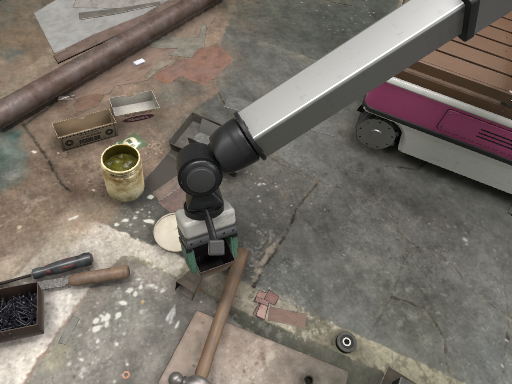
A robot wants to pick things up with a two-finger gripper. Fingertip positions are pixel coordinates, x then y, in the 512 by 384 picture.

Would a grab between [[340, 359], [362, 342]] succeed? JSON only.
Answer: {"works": false, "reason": "slips"}

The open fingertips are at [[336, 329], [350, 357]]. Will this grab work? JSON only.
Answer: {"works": true}

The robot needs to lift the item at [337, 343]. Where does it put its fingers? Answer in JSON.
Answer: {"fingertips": [[334, 329], [357, 355]]}

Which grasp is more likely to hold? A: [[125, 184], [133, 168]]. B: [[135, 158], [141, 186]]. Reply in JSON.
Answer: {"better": "B", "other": "slips"}

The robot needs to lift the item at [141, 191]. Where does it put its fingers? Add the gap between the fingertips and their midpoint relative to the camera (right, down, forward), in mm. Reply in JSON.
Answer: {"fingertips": [[131, 165], [150, 172]], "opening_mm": 45, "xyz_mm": [-259, -52, 958]}

